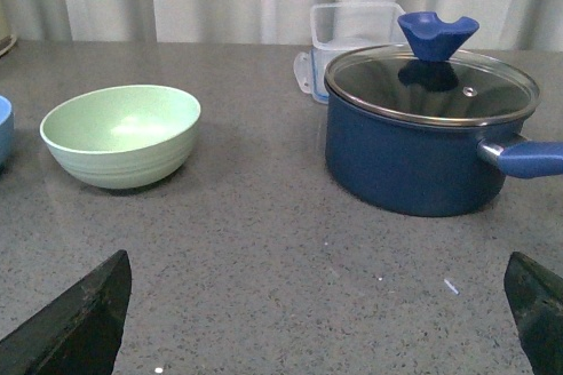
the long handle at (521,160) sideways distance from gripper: Right by 15.5 cm.
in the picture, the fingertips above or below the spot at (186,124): Below.
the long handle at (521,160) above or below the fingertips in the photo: Above.
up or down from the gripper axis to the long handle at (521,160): Down.
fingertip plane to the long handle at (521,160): 18.2 cm.
